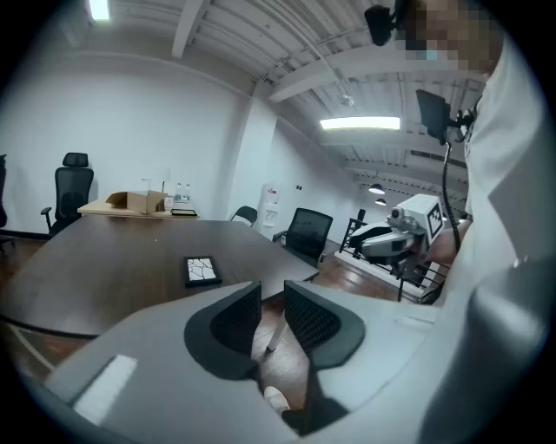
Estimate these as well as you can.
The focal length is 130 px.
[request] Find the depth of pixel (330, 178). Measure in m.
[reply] about 3.782 m
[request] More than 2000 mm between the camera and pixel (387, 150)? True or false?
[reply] true
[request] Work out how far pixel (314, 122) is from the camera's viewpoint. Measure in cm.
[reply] about 242.1 cm
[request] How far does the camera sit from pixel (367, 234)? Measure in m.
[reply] about 0.218 m
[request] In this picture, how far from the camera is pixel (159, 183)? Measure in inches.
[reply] about 48.1 in
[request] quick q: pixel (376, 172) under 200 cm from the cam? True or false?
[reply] false
